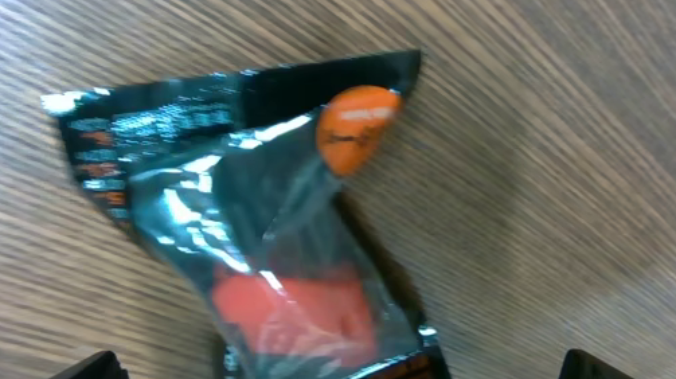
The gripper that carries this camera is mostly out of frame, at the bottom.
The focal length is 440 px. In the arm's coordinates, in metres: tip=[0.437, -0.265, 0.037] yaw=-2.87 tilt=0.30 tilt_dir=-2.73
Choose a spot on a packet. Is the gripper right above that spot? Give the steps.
Packet: pixel (214, 156)
Spot straight below the gripper: (310, 308)
Offset right in the picture: about -0.021 m
Offset up in the picture: about 0.045 m
Picture right, in the arm's axes = (cos(yaw), sin(yaw)) = (cos(-2.87), sin(-2.87)) = (-0.963, -0.268)
Picture up, in the arm's axes = (-sin(yaw), cos(yaw)) = (0.268, -0.963)
Move = offset right * picture right + offset up * picture up = -0.021 * (-0.963, -0.268) + 0.045 * (0.268, -0.963) = (0.032, -0.038) m
Target = tip + move = (0.437, -0.265) + (0.032, -0.038) = (0.469, -0.303) m
Length of the move = sqrt(0.032^2 + (-0.038)^2) = 0.050 m
Lined up (within 0.02 m)? 0.050 >= 0.02, so no
